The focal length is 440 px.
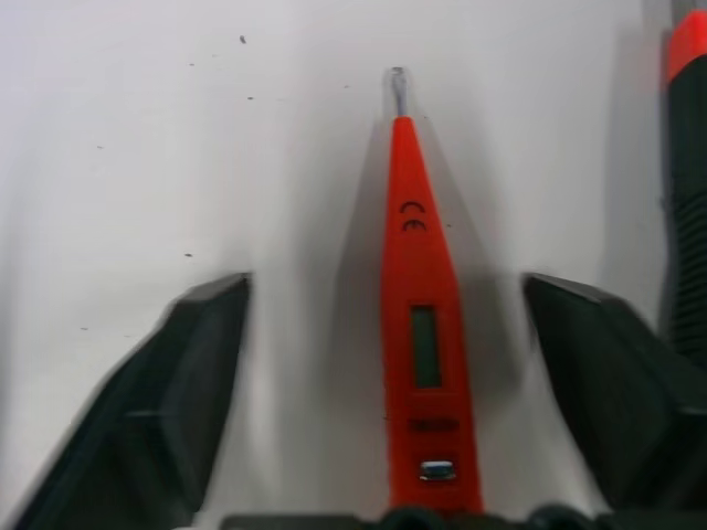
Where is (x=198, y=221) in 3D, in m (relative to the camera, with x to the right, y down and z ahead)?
(-0.037, -0.011, 0.106)

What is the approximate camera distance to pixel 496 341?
9.9cm

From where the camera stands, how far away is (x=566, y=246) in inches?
3.93

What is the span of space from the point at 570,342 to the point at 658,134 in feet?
0.208

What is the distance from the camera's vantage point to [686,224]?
0.098 meters

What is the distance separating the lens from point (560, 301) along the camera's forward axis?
3.36 inches

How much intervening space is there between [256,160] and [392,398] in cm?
6.6

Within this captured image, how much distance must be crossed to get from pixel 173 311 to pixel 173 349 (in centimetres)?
1.1

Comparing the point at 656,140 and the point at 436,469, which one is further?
the point at 656,140

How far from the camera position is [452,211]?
0.344 feet

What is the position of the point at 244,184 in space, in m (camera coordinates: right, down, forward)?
(-0.026, -0.020, 0.108)

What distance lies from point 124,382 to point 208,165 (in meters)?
0.062

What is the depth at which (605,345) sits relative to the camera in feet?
0.235

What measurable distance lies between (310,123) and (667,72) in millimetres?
92

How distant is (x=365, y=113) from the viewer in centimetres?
11.2

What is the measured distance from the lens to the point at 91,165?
0.111 meters

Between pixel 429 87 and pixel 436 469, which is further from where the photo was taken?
pixel 429 87

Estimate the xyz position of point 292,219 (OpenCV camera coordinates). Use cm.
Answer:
(-1.4, -1.1, 10.5)

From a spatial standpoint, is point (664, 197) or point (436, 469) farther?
point (664, 197)

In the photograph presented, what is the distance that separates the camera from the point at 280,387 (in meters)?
0.096

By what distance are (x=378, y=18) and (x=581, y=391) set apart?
10.6cm
